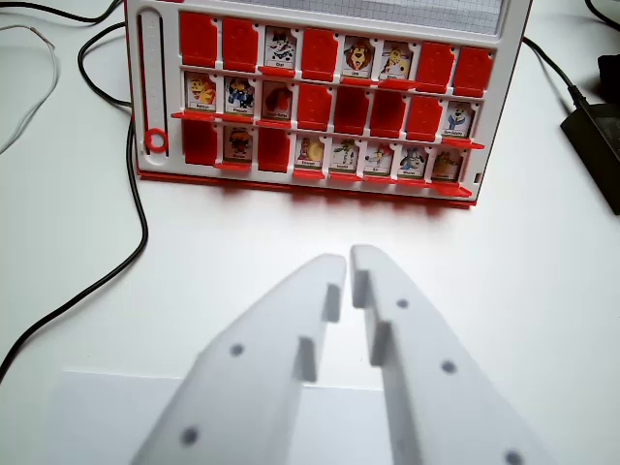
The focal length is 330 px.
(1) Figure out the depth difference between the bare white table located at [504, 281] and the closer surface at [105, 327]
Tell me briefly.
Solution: 1.9 inches farther.
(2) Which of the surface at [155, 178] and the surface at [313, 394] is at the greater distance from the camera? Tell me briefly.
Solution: The surface at [155, 178] lies farther out.
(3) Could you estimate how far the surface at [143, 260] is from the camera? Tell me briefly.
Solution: Roughly 10.6 inches.
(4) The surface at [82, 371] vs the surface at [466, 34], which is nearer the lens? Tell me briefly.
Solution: That's the surface at [82, 371].
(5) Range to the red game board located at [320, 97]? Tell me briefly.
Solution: Its depth is about 10.9 inches.
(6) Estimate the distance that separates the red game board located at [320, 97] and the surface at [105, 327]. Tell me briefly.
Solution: 9.5 inches or so.
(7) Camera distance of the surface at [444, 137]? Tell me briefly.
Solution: Close to 11.6 inches.
